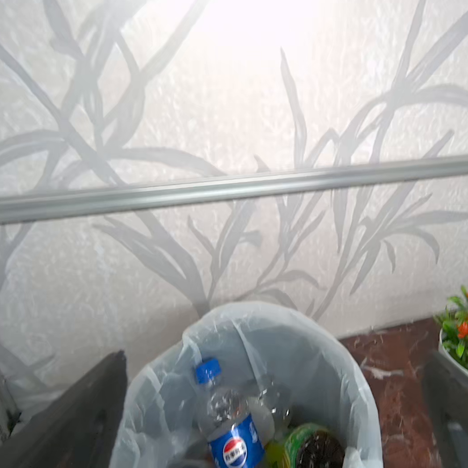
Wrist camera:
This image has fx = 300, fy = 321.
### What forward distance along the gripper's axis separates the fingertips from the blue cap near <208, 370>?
18.2 cm

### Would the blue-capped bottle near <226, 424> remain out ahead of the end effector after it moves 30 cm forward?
no

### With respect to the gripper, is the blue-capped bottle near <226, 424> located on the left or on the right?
left

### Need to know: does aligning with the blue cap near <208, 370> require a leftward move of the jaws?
yes

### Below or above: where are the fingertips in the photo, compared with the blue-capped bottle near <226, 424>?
above

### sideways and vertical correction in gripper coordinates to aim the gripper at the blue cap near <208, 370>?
left: 7.7 cm, down: 25.5 cm

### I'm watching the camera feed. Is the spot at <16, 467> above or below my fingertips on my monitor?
below

